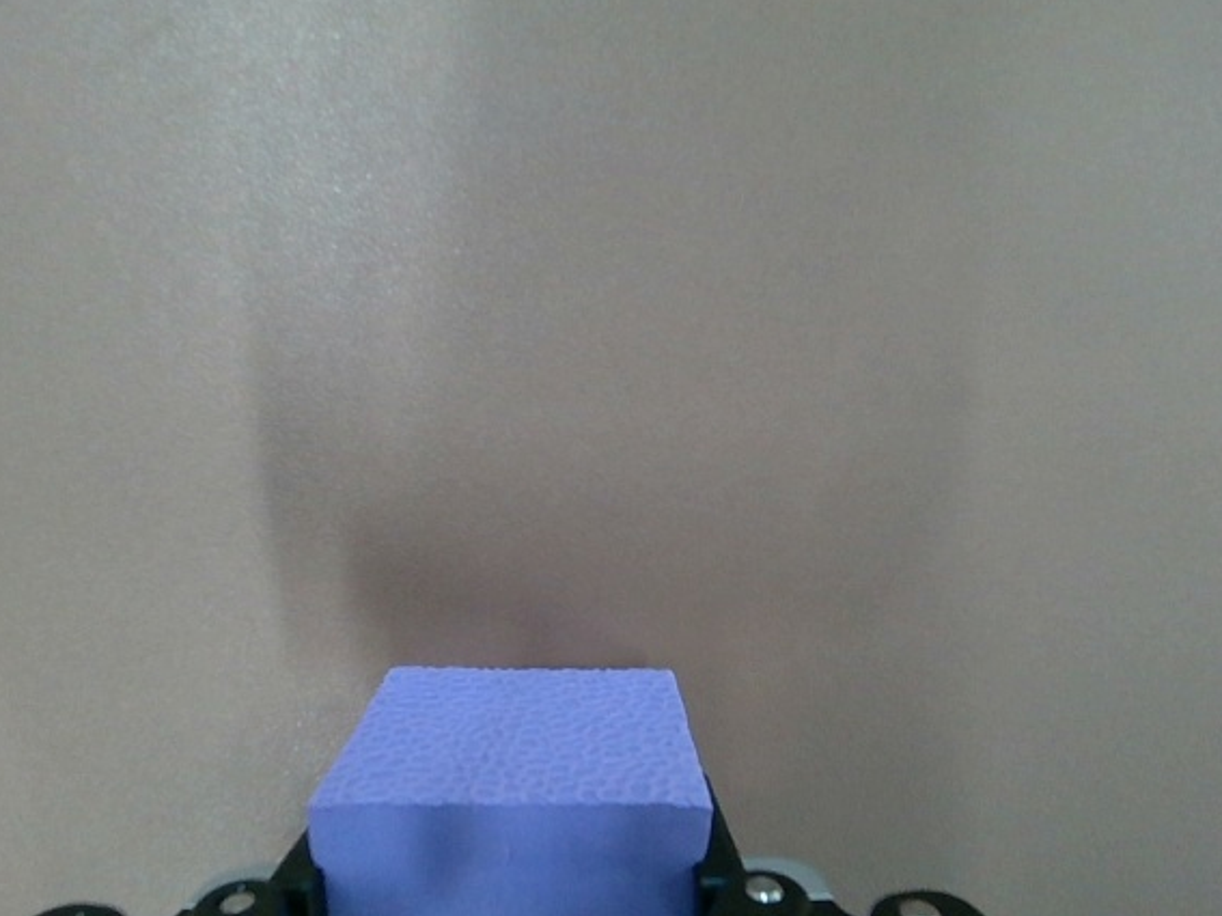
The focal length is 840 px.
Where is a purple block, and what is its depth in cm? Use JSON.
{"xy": [514, 817], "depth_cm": 12.2}
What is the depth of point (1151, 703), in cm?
19.0
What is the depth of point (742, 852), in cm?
18.8
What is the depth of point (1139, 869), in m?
0.197
